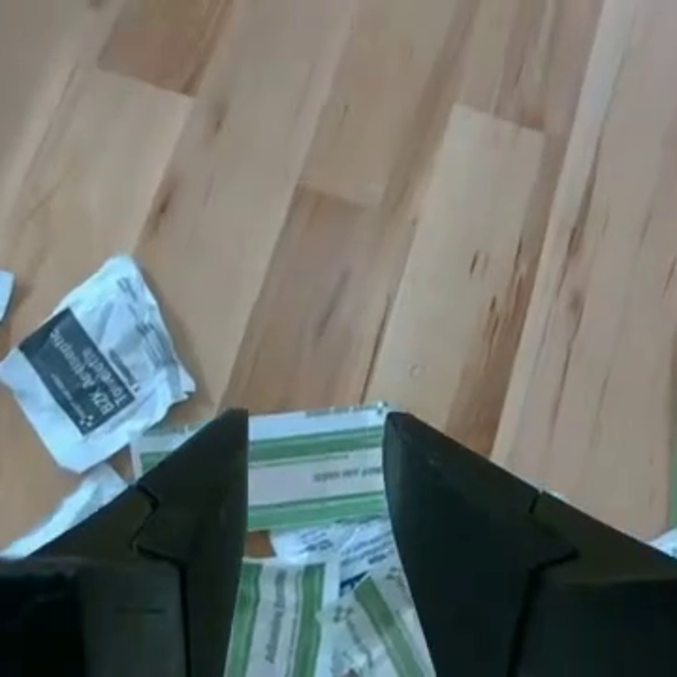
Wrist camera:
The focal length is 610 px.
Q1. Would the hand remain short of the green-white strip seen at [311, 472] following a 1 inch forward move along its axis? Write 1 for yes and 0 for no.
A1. 1

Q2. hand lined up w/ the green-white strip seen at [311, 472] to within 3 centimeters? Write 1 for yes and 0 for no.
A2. 0

